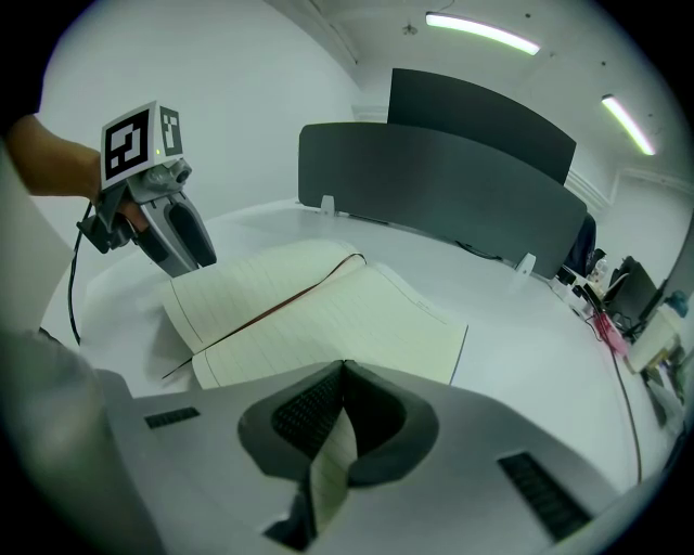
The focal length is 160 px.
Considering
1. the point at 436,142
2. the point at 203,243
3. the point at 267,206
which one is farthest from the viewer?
the point at 267,206

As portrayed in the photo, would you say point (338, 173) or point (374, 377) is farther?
point (338, 173)

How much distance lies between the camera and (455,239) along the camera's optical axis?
37.1cm

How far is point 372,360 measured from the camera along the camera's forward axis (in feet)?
0.443

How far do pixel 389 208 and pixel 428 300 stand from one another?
298mm

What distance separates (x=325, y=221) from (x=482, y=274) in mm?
386

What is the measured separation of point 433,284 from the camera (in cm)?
22.4

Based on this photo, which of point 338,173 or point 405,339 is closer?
point 405,339

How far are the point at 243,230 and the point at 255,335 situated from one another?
0.311m

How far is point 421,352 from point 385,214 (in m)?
0.369

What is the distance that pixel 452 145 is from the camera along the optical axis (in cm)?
25.9

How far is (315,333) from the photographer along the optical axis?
14.3 cm

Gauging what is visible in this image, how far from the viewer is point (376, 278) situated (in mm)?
217

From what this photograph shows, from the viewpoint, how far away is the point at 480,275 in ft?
0.873

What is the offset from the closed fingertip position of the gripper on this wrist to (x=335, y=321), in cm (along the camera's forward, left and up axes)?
(4.9, 0.4, 1.4)

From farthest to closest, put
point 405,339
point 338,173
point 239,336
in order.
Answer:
point 338,173
point 405,339
point 239,336

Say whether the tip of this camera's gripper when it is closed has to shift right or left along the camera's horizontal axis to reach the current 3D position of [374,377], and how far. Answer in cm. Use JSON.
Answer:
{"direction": "right", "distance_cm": 2.3}

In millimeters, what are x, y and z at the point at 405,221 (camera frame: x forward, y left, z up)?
(404, -152, 156)

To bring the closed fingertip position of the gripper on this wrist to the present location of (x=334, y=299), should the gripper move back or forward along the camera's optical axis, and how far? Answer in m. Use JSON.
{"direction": "forward", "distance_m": 0.070}

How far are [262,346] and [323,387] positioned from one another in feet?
0.234

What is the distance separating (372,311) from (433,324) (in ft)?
0.226

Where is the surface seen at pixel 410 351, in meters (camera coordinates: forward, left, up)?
(0.142, -0.060, -0.067)

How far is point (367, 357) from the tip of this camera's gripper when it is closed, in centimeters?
4.1

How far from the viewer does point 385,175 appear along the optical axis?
356mm

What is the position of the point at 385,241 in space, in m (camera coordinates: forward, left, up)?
(0.342, -0.082, 0.086)

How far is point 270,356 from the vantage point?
129mm

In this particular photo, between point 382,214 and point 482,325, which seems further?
point 382,214
